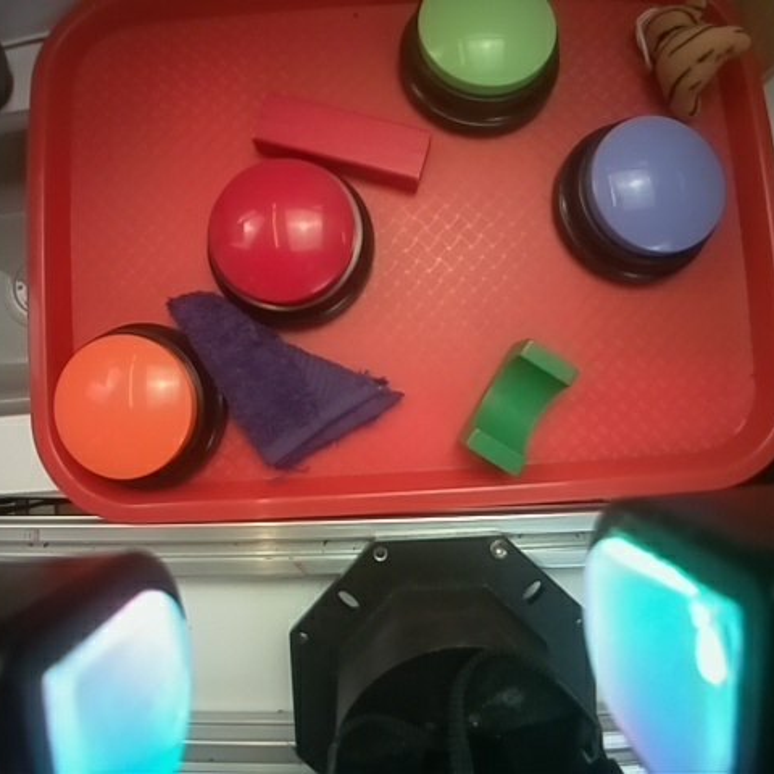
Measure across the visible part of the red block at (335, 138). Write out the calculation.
Actual span ≈ 9.1 cm
Edges: (256, 117), (424, 162)
Span in the image = √((424 - 256)² + (162 - 117)²) = 174 px
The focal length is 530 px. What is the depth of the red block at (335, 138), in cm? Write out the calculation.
Depth = focal length · actual span / span in the image = 530 · 9.1 / 174 = 27.7 cm
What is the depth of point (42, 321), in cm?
26.8
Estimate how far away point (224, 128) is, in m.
0.285
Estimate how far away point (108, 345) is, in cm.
24.8
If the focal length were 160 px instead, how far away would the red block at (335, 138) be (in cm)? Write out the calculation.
Depth = focal length · actual span / span in the image = 160 · 9.1 / 174 = 8.4 cm
